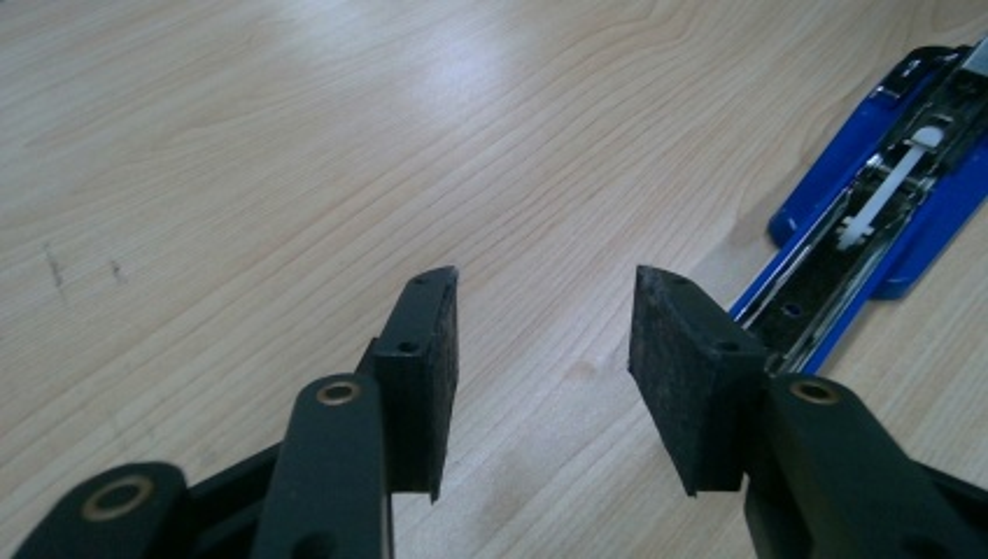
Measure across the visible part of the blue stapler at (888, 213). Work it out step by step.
Actual size ≈ 5.0 cm
Opposite edges: (821, 158), (936, 253)
Size in the image = √((936 − 821)² + (253 − 158)²) = 149 px
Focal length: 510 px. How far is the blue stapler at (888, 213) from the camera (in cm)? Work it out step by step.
Depth = focal length × actual size ÷ size in the image = 510 × 5.0 ÷ 149 = 17.1 cm
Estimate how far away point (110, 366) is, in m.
0.183
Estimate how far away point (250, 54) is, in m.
0.289
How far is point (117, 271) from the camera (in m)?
0.207
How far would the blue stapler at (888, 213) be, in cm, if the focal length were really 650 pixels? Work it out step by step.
Depth = focal length × actual size ÷ size in the image = 650 × 5.0 ÷ 149 = 21.8 cm
